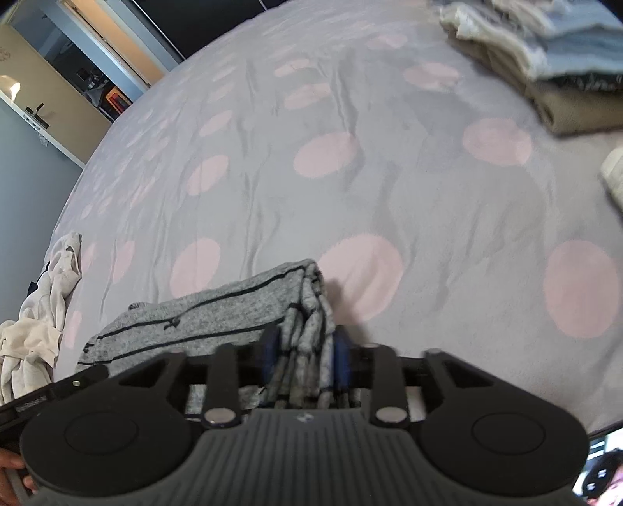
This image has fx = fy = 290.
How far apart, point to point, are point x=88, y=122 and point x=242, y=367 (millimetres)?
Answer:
2536 millimetres
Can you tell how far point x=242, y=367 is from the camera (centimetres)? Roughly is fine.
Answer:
9 centimetres
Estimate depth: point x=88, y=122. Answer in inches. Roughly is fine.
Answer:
63 inches
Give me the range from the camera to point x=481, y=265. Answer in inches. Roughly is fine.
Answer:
7 inches
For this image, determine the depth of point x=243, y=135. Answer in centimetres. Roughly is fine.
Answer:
39 centimetres
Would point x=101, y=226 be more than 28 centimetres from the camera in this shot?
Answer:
yes
